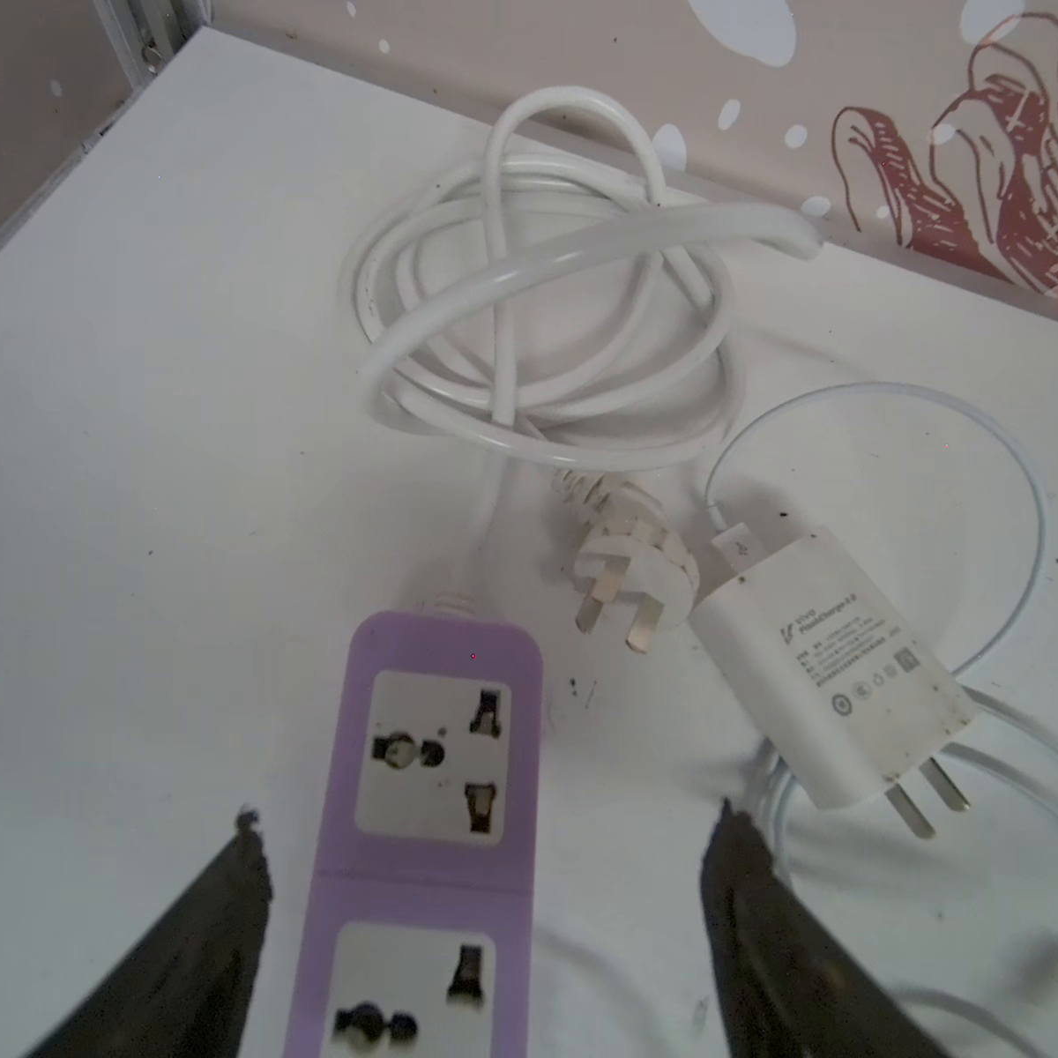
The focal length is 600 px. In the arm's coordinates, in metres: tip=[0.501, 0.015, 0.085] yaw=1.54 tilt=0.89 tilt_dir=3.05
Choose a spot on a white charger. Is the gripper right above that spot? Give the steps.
White charger: pixel (826, 678)
Going straight down, the gripper lands at: (458, 844)
Gap right in the picture ~ 0.095 m
Gap up in the picture ~ 0.035 m
Picture right, in the arm's axes = (cos(yaw), sin(yaw)) = (cos(1.54), sin(1.54)) = (0.031, 1.000)
Picture up, in the arm's axes = (-sin(yaw), cos(yaw)) = (-1.000, 0.031)
Move = gap right * picture right + gap up * picture up = 0.095 * (0.031, 1.000) + 0.035 * (-1.000, 0.031) = (-0.032, 0.096) m
New position = tip + move = (0.501, 0.015) + (-0.032, 0.096) = (0.469, 0.111) m
Distance to move = sqrt((-0.032)**2 + 0.096**2) = 0.101 m
Lined up (within 0.02 m)? 0.101 >= 0.02, so no
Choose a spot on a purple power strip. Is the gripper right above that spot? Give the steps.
Purple power strip: pixel (441, 641)
Going straight down, the gripper lands at: (458, 844)
Gap right in the picture ~ -0.005 m
Gap up in the picture ~ 0.042 m
Picture right, in the arm's axes = (cos(yaw), sin(yaw)) = (cos(1.54), sin(1.54)) = (0.031, 1.000)
Picture up, in the arm's axes = (-sin(yaw), cos(yaw)) = (-1.000, 0.031)
Move = gap right * picture right + gap up * picture up = -0.005 * (0.031, 1.000) + 0.042 * (-1.000, 0.031) = (-0.042, -0.004) m
New position = tip + move = (0.501, 0.015) + (-0.042, -0.004) = (0.459, 0.011) m
Distance to move = sqrt((-0.042)**2 + (-0.004)**2) = 0.042 m
Lined up (within 0.02 m)? 0.042 >= 0.02, so no
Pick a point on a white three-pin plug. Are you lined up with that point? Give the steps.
White three-pin plug: pixel (630, 578)
Going straight down, the gripper lands at: (458, 844)
Gap right in the picture ~ 0.048 m
Gap up in the picture ~ 0.062 m
Picture right, in the arm's axes = (cos(yaw), sin(yaw)) = (cos(1.54), sin(1.54)) = (0.031, 1.000)
Picture up, in the arm's axes = (-sin(yaw), cos(yaw)) = (-1.000, 0.031)
Move = gap right * picture right + gap up * picture up = 0.048 * (0.031, 1.000) + 0.062 * (-1.000, 0.031) = (-0.061, 0.050) m
New position = tip + move = (0.501, 0.015) + (-0.061, 0.050) = (0.440, 0.065) m
Distance to move = sqrt((-0.061)**2 + 0.050**2) = 0.079 m
Lined up (within 0.02 m)? 0.079 >= 0.02, so no
